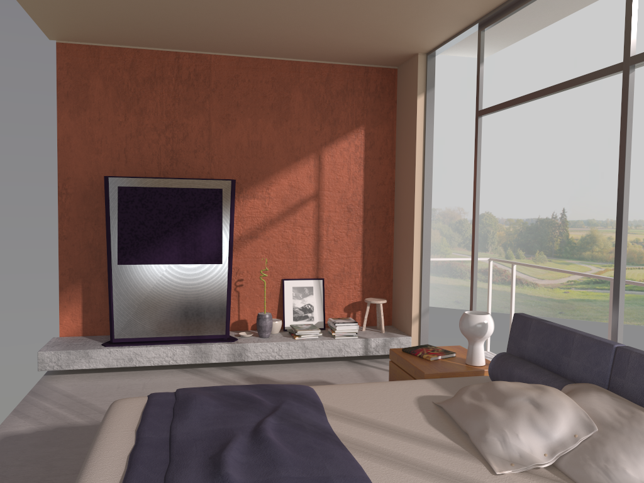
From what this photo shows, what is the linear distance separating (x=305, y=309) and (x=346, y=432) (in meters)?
3.53

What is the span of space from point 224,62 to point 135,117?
1069 millimetres

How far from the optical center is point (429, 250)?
18.8ft

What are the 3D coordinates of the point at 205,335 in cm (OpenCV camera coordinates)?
(-113, 91, 538)

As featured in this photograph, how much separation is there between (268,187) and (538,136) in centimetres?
1763

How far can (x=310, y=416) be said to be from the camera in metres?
2.64

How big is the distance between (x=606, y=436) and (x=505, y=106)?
2.83m

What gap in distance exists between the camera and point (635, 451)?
202 cm

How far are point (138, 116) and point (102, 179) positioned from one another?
730 mm

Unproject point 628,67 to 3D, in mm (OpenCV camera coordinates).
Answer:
(1675, -950, 3047)

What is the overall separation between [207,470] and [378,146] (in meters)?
4.66

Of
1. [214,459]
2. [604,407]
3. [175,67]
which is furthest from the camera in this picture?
[175,67]

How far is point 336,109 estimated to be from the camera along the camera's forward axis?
19.8 ft

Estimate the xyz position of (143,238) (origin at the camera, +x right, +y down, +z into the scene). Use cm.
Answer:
(-168, -3, 525)

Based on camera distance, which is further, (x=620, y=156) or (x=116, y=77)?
(x=116, y=77)

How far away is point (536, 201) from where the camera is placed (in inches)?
828

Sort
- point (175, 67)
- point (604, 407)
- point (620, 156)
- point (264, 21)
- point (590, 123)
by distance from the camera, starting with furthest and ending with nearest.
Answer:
point (590, 123) > point (175, 67) > point (264, 21) > point (620, 156) > point (604, 407)

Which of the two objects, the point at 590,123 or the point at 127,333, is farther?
the point at 590,123

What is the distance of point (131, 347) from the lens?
16.9 feet

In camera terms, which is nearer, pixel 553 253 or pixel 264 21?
pixel 264 21

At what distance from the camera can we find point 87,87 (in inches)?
215

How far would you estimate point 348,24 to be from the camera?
4791 mm

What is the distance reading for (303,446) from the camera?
228 cm
